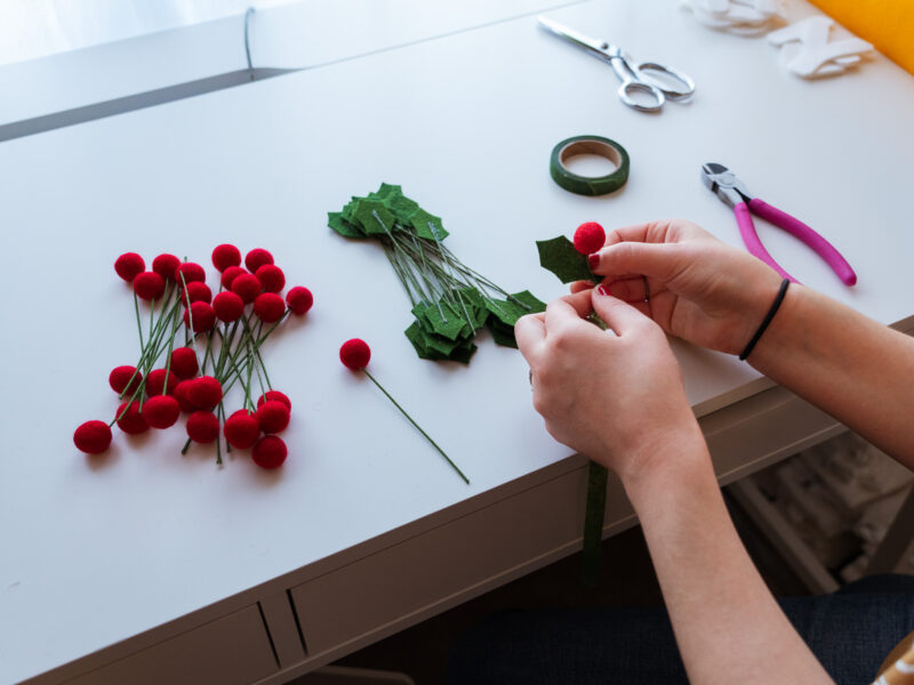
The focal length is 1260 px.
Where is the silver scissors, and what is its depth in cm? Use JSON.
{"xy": [632, 74], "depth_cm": 123.0}
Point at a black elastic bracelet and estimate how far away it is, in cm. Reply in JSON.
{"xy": [766, 320], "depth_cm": 94.8}
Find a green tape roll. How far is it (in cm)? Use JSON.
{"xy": [586, 180], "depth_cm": 109.8}
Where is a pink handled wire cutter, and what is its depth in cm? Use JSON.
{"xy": [772, 216], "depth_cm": 107.0}
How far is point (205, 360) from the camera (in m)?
0.980
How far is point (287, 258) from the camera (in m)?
1.061
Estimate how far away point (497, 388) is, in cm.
96.5
